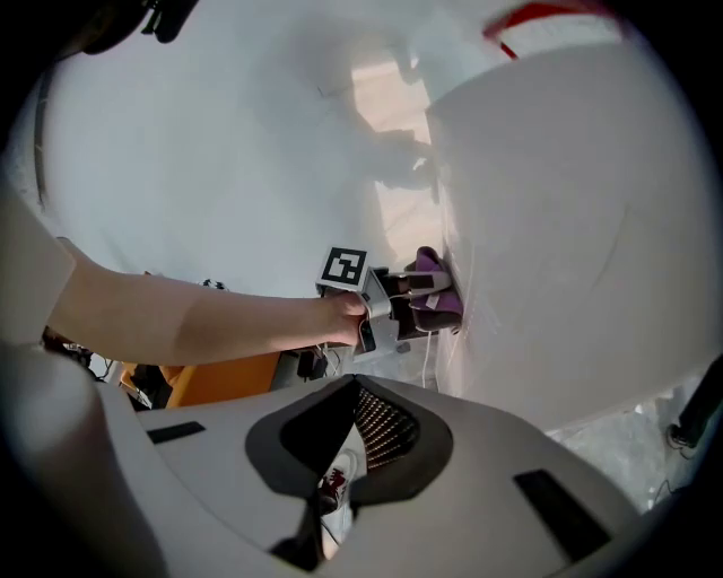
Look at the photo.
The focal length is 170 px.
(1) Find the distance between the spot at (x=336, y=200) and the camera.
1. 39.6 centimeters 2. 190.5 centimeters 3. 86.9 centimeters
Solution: 1
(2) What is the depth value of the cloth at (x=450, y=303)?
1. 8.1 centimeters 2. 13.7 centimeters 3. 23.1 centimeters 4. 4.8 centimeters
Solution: 3
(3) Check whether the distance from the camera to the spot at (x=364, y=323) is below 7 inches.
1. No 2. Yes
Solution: 1
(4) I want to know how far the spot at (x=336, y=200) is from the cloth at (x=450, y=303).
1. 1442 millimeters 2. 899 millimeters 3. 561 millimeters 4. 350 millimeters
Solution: 4
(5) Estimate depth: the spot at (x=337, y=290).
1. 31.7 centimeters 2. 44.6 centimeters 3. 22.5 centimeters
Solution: 3
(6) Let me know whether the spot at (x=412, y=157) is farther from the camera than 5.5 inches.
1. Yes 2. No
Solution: 1
